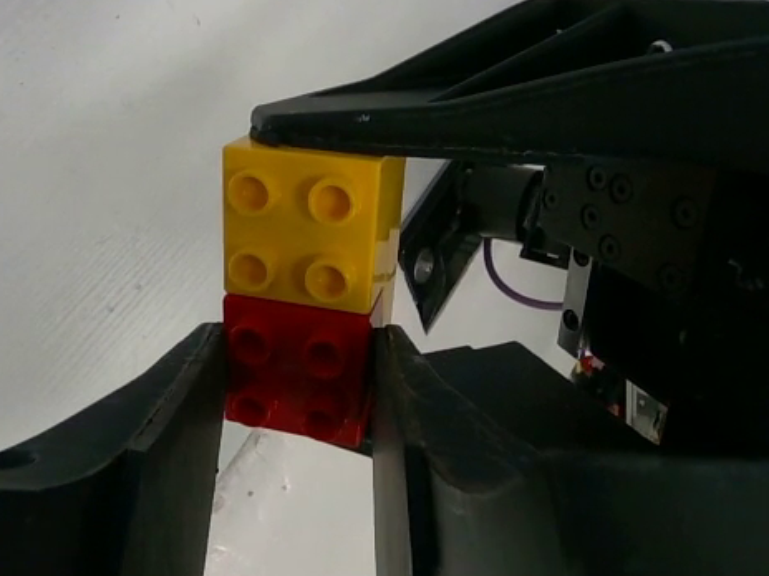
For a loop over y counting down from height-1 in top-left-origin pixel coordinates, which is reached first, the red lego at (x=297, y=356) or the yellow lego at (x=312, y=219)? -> the red lego
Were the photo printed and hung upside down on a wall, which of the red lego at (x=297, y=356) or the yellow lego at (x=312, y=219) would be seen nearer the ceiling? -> the red lego
